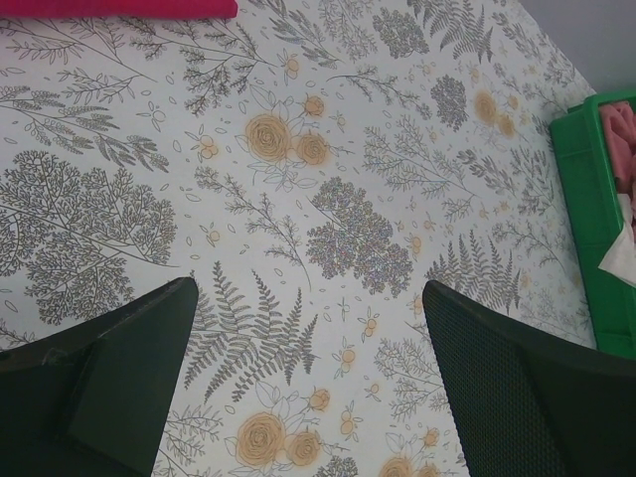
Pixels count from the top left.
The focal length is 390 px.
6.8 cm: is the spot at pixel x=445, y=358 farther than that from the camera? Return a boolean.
True
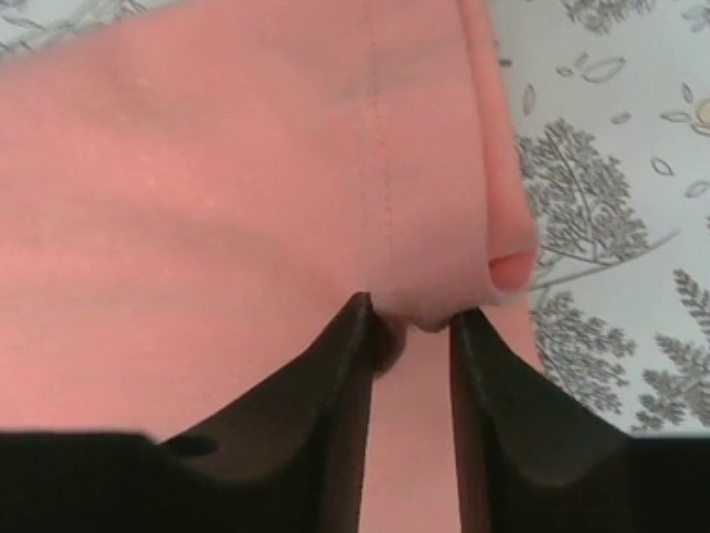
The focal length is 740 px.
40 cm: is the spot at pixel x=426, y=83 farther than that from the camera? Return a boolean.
False
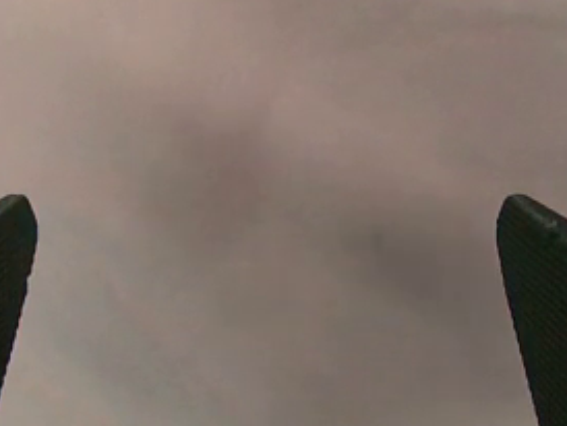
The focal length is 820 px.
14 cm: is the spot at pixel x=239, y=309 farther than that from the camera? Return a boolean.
True
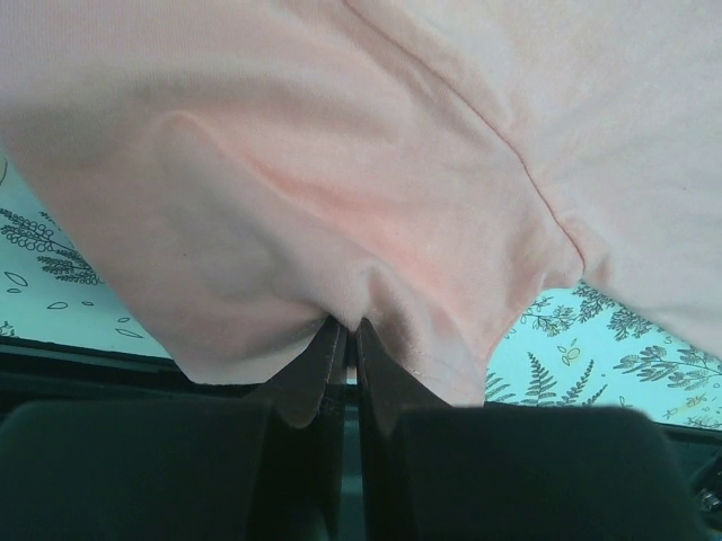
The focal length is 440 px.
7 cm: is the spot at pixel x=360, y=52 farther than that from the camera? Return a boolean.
True
